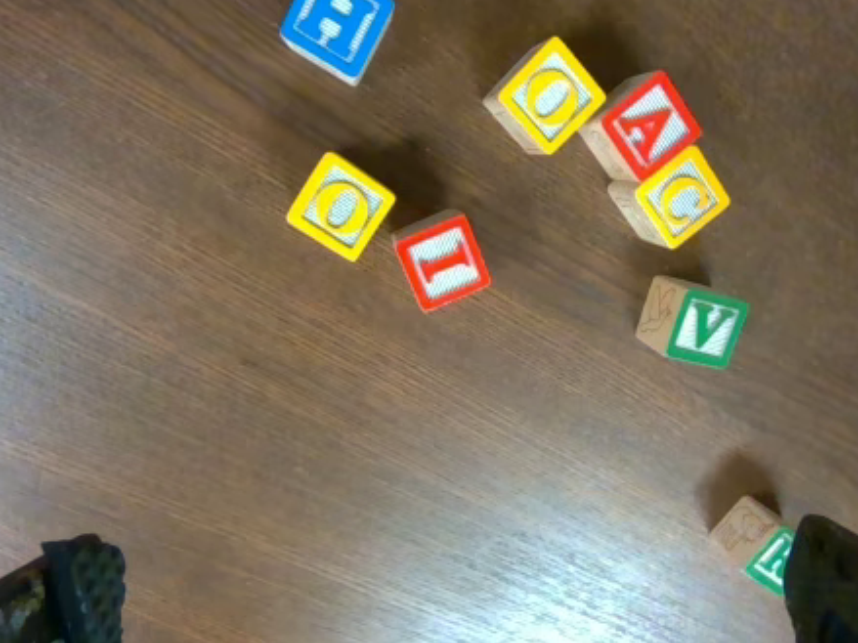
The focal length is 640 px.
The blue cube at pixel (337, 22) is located 0.191m from the end effector's fingertips.
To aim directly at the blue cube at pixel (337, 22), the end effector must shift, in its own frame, up.
